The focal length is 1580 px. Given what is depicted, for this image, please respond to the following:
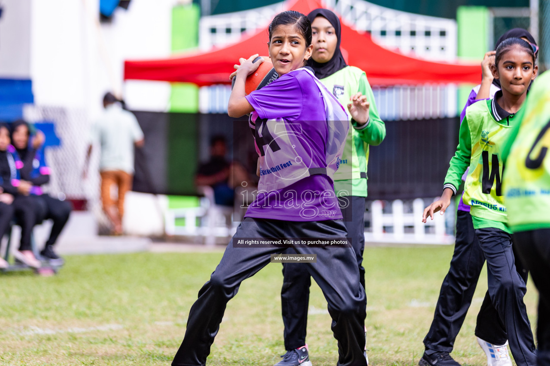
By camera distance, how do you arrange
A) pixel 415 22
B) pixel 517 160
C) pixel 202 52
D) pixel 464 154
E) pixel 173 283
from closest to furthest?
pixel 517 160, pixel 464 154, pixel 173 283, pixel 202 52, pixel 415 22

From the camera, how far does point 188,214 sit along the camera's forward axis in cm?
2761

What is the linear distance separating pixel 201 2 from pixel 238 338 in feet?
91.1

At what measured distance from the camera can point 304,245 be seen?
7.13 metres

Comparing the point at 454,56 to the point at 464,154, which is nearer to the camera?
the point at 464,154

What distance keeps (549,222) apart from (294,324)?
386 cm

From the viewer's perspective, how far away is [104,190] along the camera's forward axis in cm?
2387

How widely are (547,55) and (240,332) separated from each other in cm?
2065

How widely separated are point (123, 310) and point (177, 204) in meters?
16.7

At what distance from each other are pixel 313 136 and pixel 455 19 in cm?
3075

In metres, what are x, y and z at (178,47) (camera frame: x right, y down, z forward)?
(-1.92, -2.71, 31.52)

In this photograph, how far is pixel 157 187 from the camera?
2426cm

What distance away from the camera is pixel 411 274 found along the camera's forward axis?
17557 mm

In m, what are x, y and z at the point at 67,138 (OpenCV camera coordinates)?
(-3.20, -0.69, 24.35)

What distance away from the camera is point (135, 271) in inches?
694

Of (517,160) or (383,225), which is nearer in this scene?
(517,160)

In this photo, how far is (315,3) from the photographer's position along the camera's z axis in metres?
23.0

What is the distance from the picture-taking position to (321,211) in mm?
7189

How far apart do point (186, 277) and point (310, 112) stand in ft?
31.9

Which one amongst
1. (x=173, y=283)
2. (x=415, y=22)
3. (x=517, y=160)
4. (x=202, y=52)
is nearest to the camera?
(x=517, y=160)

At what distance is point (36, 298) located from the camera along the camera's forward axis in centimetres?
1364

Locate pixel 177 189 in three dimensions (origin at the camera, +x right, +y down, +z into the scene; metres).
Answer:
(-1.48, 0.10, 24.08)

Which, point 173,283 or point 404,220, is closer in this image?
point 173,283
